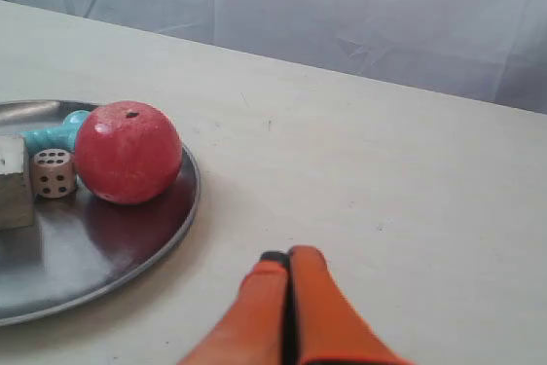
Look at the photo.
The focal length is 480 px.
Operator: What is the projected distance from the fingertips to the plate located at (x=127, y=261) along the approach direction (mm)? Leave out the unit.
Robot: 193
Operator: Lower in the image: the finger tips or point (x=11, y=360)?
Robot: point (x=11, y=360)
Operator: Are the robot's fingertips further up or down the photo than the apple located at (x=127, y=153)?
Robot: down
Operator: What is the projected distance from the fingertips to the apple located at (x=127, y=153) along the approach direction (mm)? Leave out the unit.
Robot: 230
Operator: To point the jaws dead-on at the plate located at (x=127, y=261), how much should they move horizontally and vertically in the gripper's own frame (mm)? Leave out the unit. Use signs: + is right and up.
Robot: (-113, -115)
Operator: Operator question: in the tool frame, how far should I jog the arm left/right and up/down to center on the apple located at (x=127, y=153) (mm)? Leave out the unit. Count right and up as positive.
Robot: (-116, -47)
